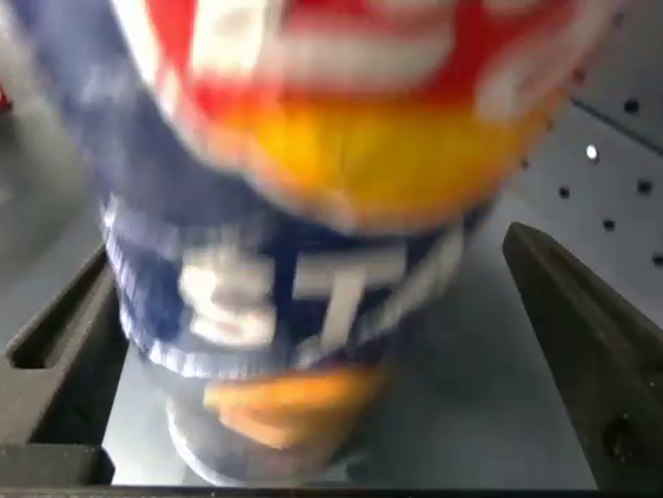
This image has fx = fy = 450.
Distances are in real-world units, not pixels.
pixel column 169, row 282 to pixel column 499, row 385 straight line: 15.5 cm
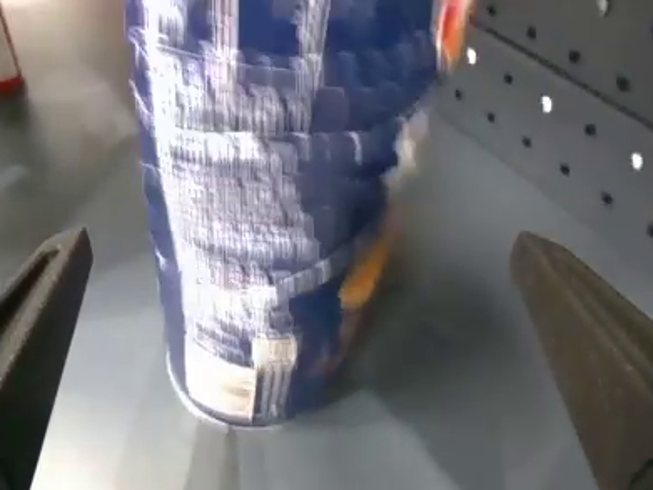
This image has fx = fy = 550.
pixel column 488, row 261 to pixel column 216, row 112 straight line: 19.0 cm
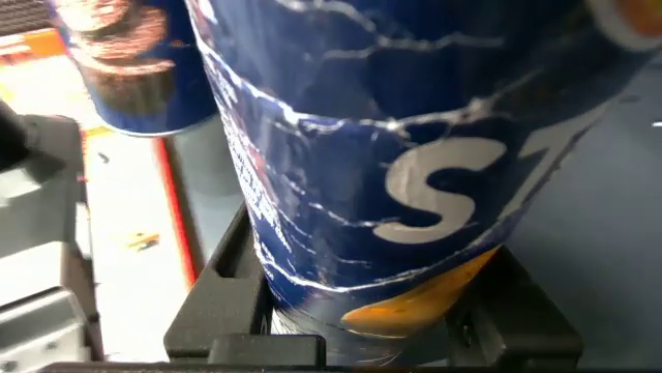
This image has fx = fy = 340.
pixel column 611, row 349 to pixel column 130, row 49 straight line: 24.1 cm
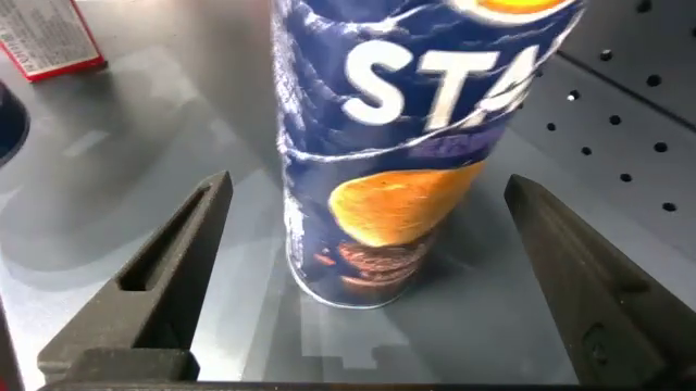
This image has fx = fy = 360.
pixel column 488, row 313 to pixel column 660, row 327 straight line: 10.5 cm
